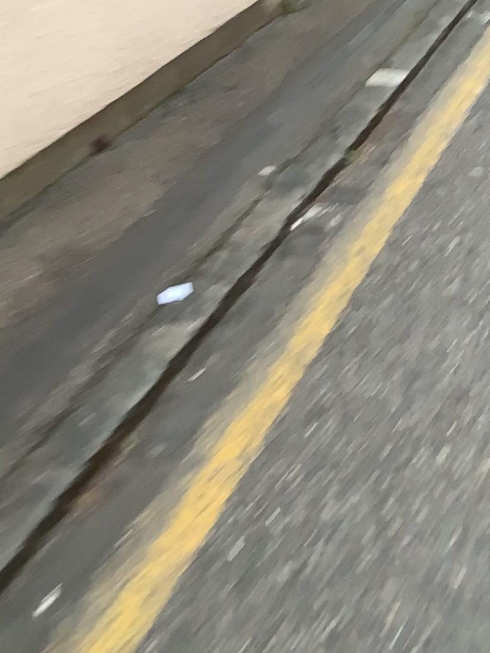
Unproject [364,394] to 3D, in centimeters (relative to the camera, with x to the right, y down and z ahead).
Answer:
(25, 14, 197)

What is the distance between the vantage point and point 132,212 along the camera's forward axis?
266 cm

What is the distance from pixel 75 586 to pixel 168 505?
0.72 ft

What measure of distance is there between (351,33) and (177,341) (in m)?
2.23

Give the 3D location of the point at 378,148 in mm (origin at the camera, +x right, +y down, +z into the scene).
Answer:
(426, -565, 2987)

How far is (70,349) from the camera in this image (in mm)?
2136

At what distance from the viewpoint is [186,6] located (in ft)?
11.1

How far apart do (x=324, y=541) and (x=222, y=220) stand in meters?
1.17

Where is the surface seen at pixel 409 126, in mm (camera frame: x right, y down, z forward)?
(552, -668, 3126)

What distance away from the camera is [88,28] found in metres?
2.83

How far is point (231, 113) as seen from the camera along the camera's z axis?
126 inches

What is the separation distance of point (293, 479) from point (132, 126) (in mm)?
1720

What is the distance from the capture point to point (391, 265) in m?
2.37

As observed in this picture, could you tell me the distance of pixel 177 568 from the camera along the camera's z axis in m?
1.64

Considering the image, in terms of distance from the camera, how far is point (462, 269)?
7.59 ft

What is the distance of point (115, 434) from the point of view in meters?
1.93
